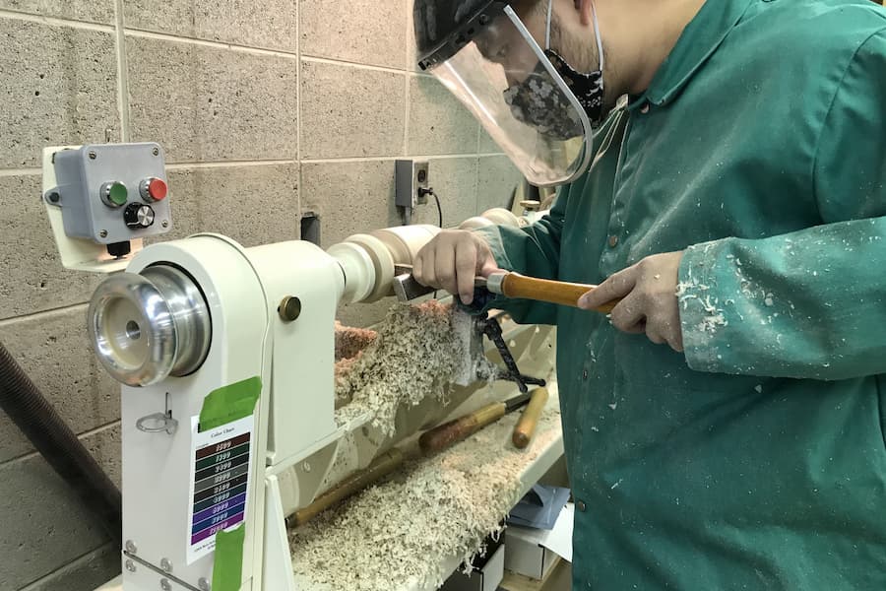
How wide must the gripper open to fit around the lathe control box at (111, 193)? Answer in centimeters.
14.1 cm
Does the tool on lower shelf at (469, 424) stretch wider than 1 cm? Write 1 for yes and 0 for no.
1
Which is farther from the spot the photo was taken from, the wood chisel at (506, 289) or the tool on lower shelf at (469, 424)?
the tool on lower shelf
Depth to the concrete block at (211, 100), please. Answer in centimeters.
152.8 cm
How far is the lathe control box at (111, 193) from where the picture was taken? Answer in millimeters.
1045 mm
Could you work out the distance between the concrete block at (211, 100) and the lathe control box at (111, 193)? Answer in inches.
20.7 in
